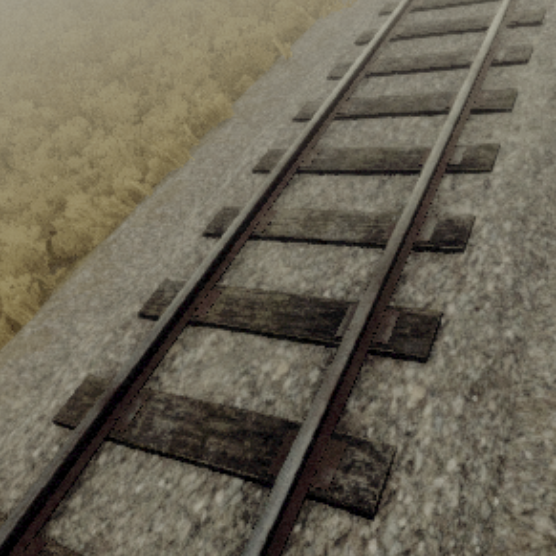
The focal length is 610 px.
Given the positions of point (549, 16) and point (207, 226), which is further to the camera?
point (549, 16)

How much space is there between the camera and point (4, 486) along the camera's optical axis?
4.14m

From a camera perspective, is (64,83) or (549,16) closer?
(549,16)

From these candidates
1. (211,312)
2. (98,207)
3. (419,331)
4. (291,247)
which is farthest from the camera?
(98,207)

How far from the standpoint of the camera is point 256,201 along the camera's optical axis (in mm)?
6039

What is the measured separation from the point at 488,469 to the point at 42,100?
39.3 ft

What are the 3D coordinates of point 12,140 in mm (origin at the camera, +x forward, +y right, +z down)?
(11375, -5165, -2650)

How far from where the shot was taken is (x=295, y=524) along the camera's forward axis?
11.5ft

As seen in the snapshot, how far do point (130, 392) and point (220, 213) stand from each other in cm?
246

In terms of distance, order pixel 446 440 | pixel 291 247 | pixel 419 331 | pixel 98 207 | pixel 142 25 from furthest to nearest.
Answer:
pixel 142 25 > pixel 98 207 > pixel 291 247 > pixel 419 331 > pixel 446 440

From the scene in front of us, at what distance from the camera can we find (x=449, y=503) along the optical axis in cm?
351

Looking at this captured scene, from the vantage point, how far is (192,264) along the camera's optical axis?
583 centimetres

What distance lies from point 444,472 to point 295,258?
2.45 metres

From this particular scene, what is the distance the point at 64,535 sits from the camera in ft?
12.3

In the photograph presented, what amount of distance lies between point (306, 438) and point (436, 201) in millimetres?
2940

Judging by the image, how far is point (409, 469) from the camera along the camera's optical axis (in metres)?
3.68

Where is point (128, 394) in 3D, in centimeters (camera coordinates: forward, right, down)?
(450, -114, 88)

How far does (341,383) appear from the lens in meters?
4.16

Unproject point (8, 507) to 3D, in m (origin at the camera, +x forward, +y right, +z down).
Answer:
(3.99, -1.86, 1.58)

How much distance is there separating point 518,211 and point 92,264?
423 centimetres

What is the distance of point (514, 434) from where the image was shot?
12.8 ft

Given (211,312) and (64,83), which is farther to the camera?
(64,83)

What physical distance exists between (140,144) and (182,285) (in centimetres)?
483
